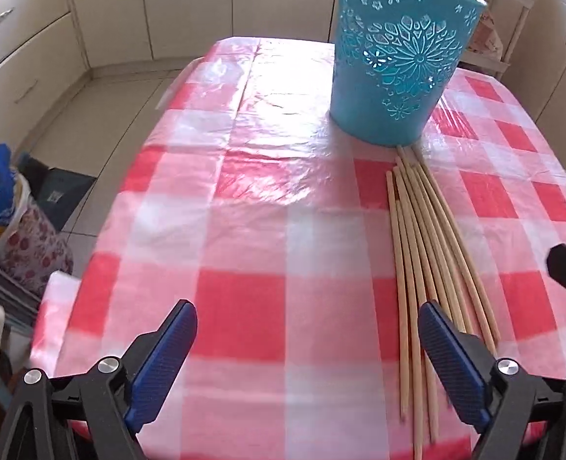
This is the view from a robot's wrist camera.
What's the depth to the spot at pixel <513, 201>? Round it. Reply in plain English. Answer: Somewhere near 24 centimetres.
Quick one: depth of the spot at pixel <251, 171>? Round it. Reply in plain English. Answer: 24 centimetres from the camera.
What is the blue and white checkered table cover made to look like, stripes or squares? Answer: The table cover is red and white, not blue and white, and it has a pattern of squares.
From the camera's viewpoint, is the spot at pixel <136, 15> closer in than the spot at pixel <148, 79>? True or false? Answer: True
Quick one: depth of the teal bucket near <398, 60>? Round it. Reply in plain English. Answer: Approximately 19 centimetres.
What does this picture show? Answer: A two-fingered gripper is over a table with a red and white checkered cover, where a bundle of thin wooden sticks lies near a teal container with a white floral pattern.
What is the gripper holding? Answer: Nothing; it's open and empty.
